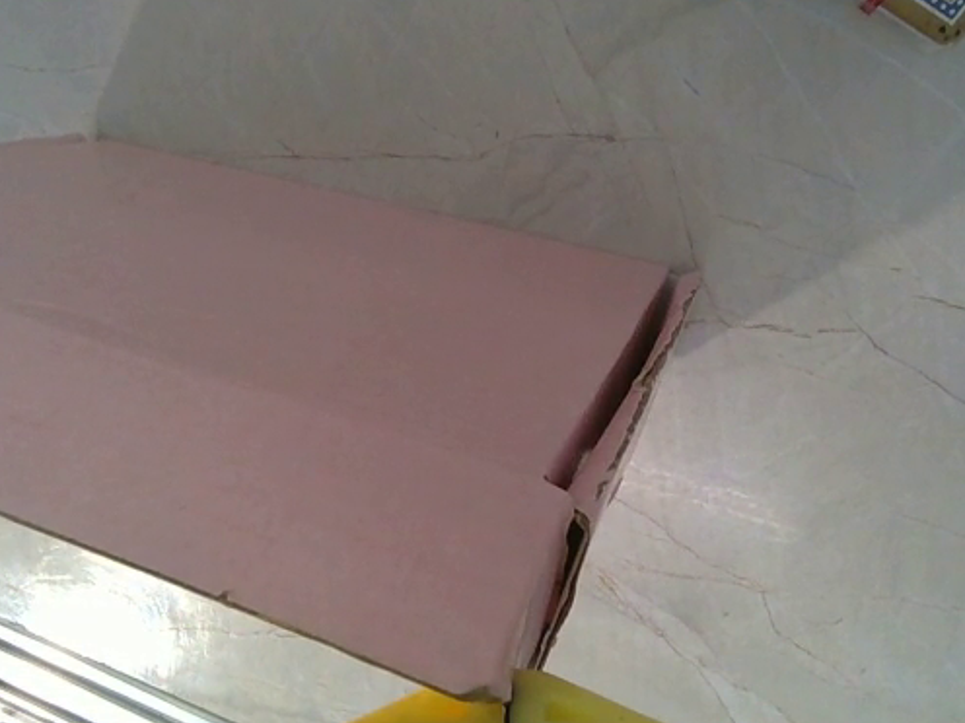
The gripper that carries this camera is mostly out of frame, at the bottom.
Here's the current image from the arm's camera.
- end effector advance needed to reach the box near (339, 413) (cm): 3
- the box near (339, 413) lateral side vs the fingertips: left
